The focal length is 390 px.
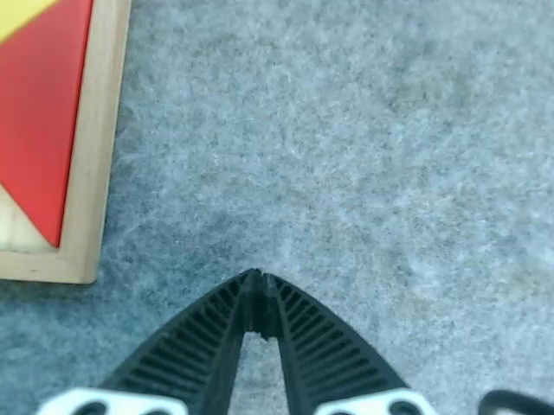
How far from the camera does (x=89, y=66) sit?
136 mm

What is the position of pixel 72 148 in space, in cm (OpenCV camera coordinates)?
(-7.3, -2.0, 13.3)

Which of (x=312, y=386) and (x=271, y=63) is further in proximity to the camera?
(x=271, y=63)

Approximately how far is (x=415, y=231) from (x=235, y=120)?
0.078 meters

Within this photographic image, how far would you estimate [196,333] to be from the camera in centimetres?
9.6

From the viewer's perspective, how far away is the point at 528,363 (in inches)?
5.38

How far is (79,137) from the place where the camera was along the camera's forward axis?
0.436 feet

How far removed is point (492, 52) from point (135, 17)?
0.137 m

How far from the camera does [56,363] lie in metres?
0.131

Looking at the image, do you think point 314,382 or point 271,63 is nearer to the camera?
point 314,382

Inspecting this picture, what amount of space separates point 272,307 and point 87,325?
67mm

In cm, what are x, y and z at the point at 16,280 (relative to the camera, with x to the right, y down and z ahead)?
(-9.3, 2.5, 13.4)

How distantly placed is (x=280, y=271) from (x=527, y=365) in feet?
0.302

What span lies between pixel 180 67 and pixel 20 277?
9.1 centimetres

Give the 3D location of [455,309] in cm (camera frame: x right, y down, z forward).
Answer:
(5.9, 3.6, 13.8)

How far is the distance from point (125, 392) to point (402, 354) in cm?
9.3

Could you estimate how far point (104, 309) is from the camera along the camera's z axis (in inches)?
5.28

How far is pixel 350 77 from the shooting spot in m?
0.148

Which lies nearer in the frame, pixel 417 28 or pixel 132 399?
pixel 132 399

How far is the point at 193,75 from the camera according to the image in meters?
0.146

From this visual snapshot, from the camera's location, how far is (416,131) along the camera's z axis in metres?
0.146
